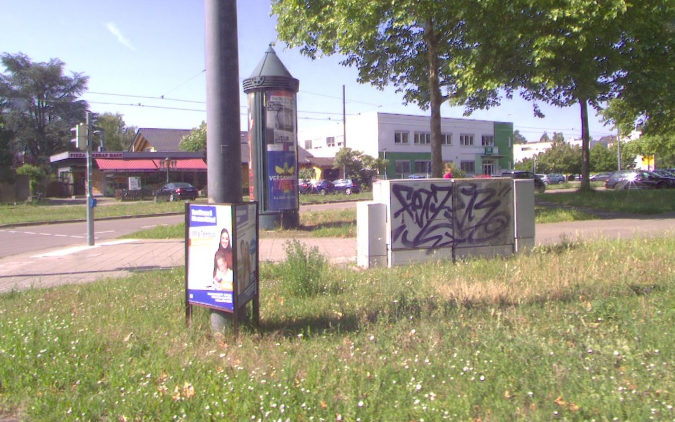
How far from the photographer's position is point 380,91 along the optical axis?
25833 millimetres

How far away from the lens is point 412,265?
847 cm

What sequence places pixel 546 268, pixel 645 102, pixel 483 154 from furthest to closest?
pixel 483 154
pixel 645 102
pixel 546 268

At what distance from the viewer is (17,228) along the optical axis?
17.1m

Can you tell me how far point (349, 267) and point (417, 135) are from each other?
229 ft

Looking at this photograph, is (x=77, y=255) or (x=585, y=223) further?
(x=585, y=223)

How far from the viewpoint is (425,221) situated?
858 cm

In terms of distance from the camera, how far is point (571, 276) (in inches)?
276

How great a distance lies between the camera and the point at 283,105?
15206 millimetres

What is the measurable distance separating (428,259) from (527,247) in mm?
1857

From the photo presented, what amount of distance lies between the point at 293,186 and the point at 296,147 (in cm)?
119

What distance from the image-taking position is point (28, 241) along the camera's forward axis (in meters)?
14.1

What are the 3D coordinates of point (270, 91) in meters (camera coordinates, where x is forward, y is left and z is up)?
(15.14, 1.98, 3.38)

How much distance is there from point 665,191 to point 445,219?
2555 centimetres

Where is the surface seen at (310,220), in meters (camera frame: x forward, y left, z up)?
(17.86, 0.92, -0.30)

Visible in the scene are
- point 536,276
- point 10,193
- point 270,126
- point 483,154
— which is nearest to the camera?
point 536,276

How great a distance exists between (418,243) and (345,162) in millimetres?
43536

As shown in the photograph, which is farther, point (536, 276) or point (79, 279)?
point (79, 279)

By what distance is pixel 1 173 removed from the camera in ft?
131

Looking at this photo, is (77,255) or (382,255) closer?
(382,255)

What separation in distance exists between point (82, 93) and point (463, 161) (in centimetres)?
5509

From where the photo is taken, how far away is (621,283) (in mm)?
6165

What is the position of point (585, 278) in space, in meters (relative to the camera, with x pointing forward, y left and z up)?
(6.71, -3.20, -0.83)
